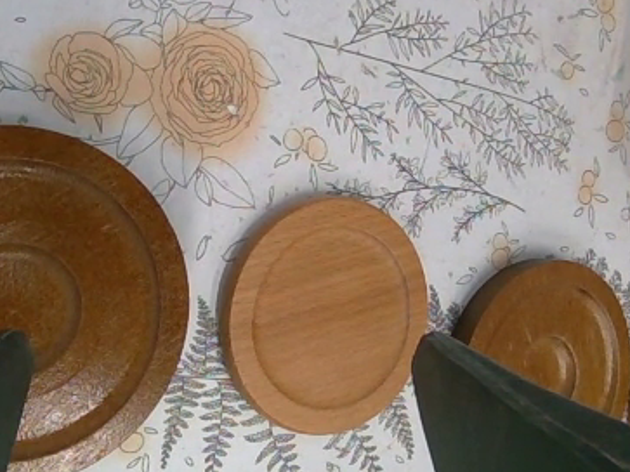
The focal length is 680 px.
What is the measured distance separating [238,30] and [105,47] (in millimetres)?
49

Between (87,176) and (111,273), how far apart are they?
0.031 m

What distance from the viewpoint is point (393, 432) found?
0.919 ft

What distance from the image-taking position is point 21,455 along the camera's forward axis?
0.634ft

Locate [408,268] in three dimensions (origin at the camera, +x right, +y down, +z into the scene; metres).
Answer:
(0.036, 0.013, 0.271)

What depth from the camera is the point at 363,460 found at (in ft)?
0.895

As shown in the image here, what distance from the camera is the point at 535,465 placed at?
0.096 m

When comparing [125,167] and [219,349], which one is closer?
[125,167]

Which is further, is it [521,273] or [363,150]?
[521,273]

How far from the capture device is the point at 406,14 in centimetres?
27.6

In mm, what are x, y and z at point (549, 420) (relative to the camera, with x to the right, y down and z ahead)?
(32, 26, 97)

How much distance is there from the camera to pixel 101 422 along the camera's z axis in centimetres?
20.5

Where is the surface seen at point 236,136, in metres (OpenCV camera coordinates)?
(-0.028, -0.035, 0.239)

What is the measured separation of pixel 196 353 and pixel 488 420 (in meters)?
0.140

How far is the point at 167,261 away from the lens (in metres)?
0.214

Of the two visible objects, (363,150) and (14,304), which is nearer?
(14,304)

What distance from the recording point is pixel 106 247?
206 millimetres

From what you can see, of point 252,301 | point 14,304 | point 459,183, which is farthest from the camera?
point 459,183

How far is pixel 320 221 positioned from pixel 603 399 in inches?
7.03

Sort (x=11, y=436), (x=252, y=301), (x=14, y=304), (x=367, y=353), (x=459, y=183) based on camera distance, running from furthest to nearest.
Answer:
(x=459, y=183) > (x=367, y=353) > (x=252, y=301) > (x=14, y=304) > (x=11, y=436)

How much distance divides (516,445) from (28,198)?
6.00 inches

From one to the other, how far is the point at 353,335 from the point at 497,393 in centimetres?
15.2

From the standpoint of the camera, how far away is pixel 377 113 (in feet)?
0.887
